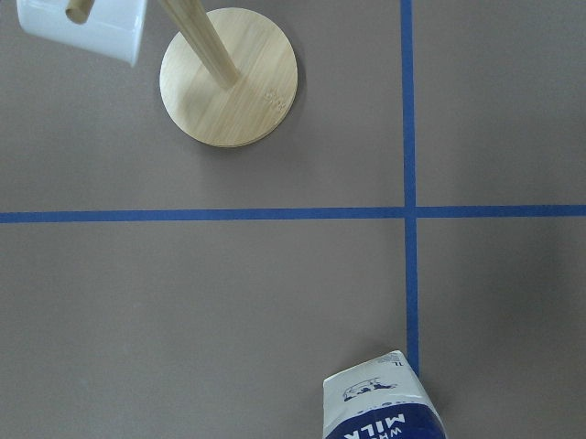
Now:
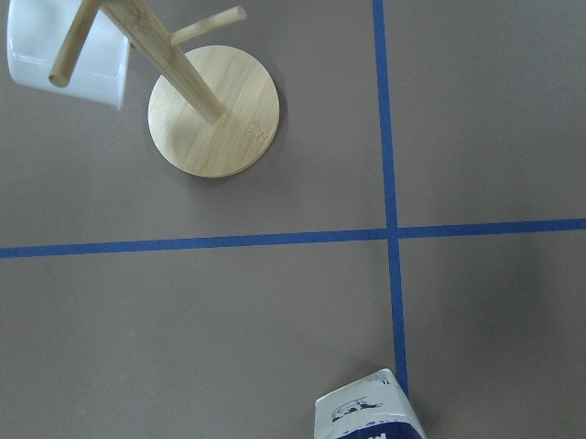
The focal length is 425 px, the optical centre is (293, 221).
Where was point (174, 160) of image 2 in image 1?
[186, 127]
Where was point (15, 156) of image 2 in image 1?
[18, 117]
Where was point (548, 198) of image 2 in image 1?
[573, 181]
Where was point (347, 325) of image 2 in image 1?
[359, 304]
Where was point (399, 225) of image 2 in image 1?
[418, 204]
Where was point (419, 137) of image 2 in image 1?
[443, 113]
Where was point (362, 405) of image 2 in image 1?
[375, 386]
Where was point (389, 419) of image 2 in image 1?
[406, 400]
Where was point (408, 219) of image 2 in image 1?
[427, 198]
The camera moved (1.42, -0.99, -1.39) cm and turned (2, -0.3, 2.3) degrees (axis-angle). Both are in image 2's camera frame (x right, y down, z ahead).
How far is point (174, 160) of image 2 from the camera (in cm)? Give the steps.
In image 1: (186, 127)
Lens distortion: small
Without the rotation = (186, 127) rotated by (-2, 0.3, -2.3) degrees = (186, 147)
Disparity in y = 147 − 160 = -13 px
Pixels from centre = 147 − 221 = -74 px
Depth = (focal length × move down − pixels from centre × move ahead) / disparity = (425 × (-0.99) − (-74) × (-1.39)) / (-13) = (-420.75 − 102.86) / (-13) = -523.61 / (-13) = 40.3 cm
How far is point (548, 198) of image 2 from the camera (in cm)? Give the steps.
In image 1: (573, 181)
Lens distortion: small
Without the rotation = (573, 181) rotated by (-2, 0.3, -2.3) degrees = (574, 185)
Disparity in x = 574 − 548 = 26 px
Pixels from centre = 574 − 293 = 281 px
Depth = (focal length × move right − pixels from centre × move ahead) / disparity = (425 × 1.42 − 281 × (-1.39)) / 26 = (603.5 − (-390.59)) / 26 = 994.09 / 26 = 38.2 cm
